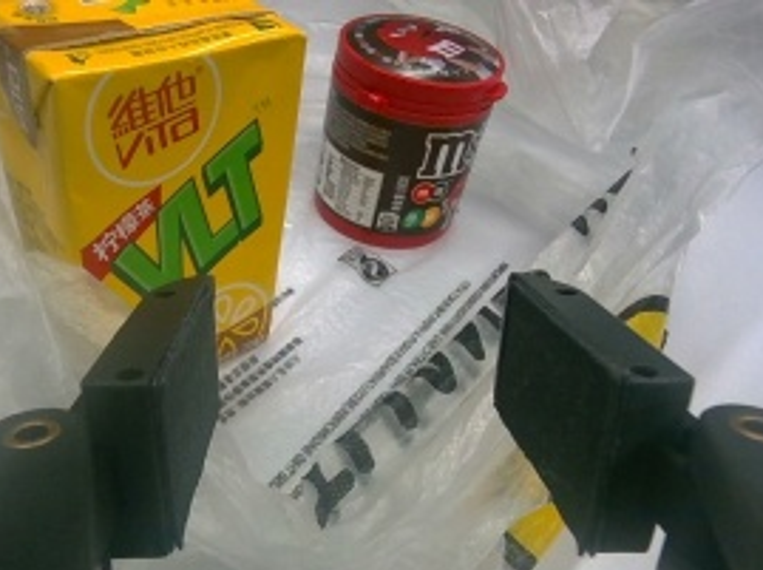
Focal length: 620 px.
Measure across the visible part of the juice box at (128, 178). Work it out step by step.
Actual size ≈ 7.1 cm
Opposite edges: (9, 178), (290, 178)
Size in pixels = 290 - 9 = 281 px
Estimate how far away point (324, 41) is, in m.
0.298
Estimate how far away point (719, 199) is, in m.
0.200
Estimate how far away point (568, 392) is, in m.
0.086
